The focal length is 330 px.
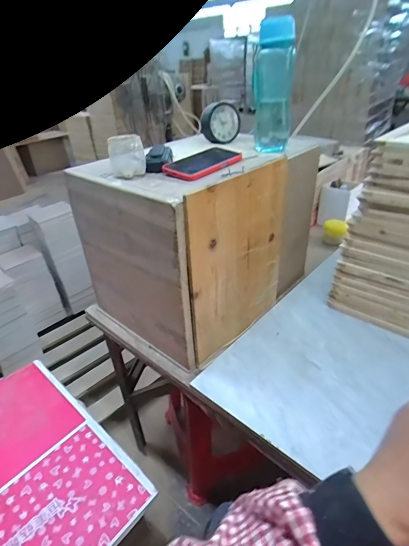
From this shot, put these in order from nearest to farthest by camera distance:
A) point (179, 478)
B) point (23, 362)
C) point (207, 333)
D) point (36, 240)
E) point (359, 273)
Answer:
point (207, 333), point (359, 273), point (179, 478), point (23, 362), point (36, 240)

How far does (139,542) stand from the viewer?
95.8cm

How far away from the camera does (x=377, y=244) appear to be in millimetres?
691

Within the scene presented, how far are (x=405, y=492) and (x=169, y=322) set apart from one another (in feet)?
1.576

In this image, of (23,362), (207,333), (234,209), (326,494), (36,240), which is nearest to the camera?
(326,494)

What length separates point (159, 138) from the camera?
5.352 ft

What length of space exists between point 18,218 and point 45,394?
1060 mm

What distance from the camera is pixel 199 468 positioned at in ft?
3.490

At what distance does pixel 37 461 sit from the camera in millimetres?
806

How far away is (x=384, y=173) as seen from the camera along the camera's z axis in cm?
61.4

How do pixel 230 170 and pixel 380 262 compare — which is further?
pixel 380 262

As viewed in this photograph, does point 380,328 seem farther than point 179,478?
No

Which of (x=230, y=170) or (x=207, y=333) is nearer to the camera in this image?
(x=230, y=170)

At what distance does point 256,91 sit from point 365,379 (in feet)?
2.041

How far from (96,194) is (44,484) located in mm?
673

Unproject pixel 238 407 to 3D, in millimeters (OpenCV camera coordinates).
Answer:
(61, 242, 593)

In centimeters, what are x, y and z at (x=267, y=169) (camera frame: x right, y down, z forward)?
(11.9, -19.5, 62.2)

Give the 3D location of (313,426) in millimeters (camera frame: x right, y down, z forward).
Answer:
(185, 260, 559)

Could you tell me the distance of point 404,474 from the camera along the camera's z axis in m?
0.219

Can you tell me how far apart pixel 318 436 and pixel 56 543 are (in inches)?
22.48

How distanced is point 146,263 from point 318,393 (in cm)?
39.8

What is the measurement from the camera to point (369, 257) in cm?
71.2

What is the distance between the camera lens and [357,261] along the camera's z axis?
732mm
